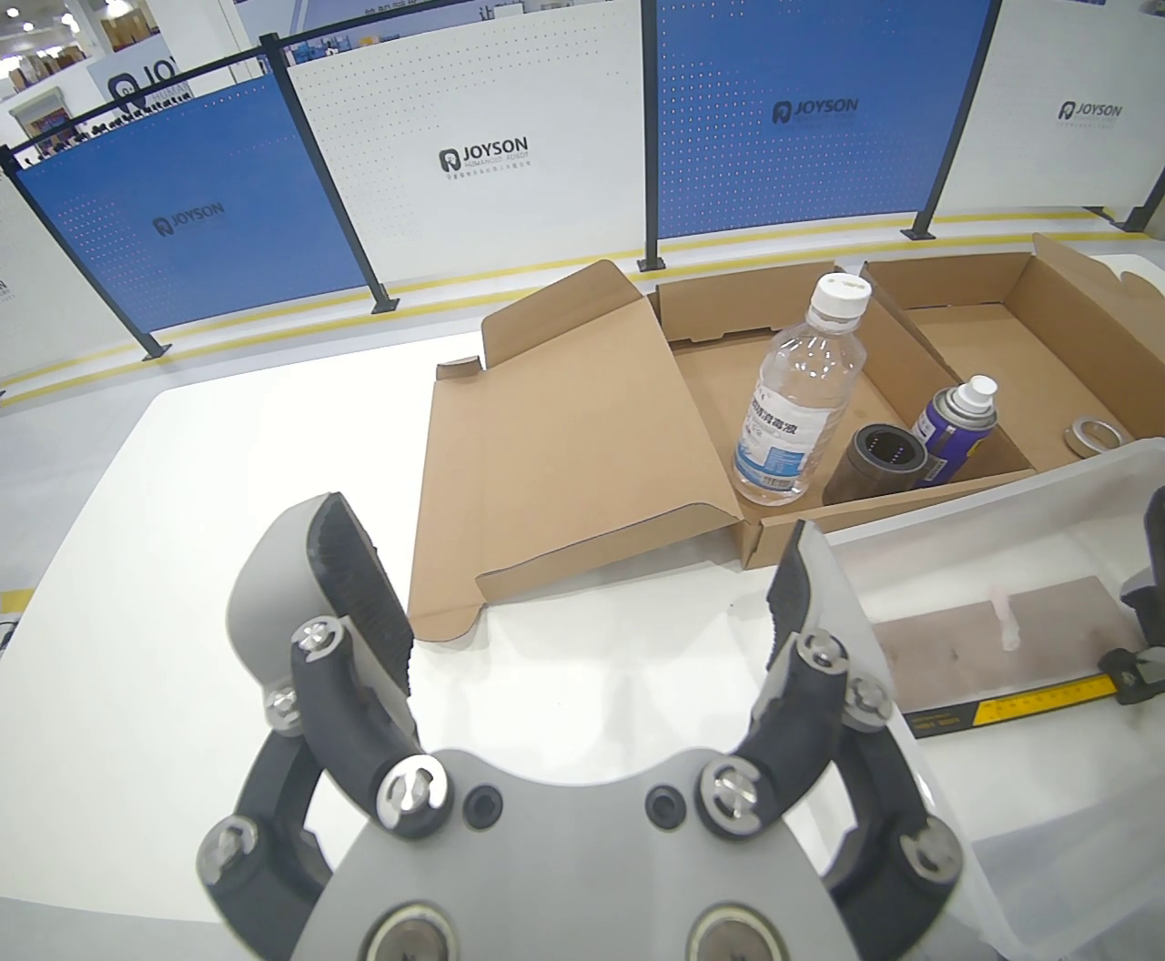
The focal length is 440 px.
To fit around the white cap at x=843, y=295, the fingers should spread 3.1 centimeters.
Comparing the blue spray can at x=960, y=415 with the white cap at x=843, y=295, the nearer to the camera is the white cap.
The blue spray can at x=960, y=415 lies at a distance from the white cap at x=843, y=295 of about 13.6 centimeters.
